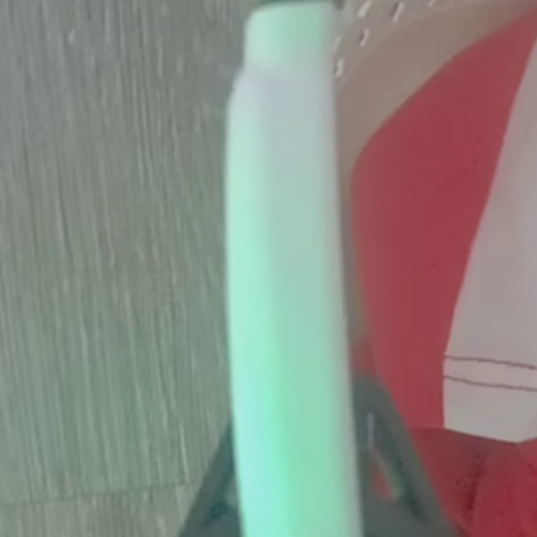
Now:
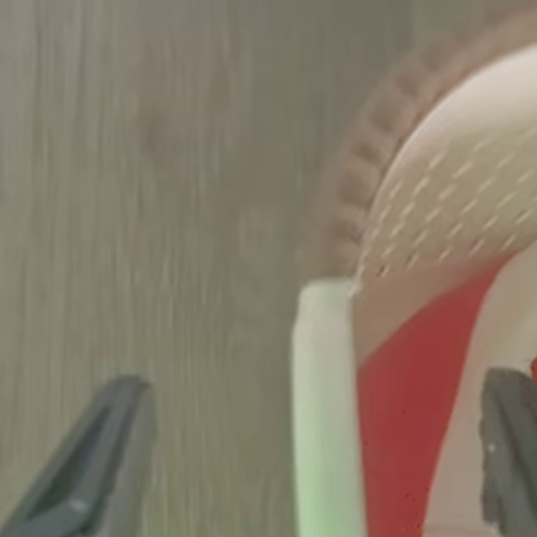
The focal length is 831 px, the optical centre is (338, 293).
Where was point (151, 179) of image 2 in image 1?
out of view
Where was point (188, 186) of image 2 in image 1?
out of view
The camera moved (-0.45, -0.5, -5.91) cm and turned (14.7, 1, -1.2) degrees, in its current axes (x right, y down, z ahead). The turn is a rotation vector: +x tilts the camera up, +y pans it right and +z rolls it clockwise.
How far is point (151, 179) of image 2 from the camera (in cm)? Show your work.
In image 1: out of view, so can't triangulate
Depth by eye ≈ 30.1 cm
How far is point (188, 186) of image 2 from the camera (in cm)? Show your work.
In image 1: out of view, so can't triangulate
Depth by eye ≈ 30.2 cm
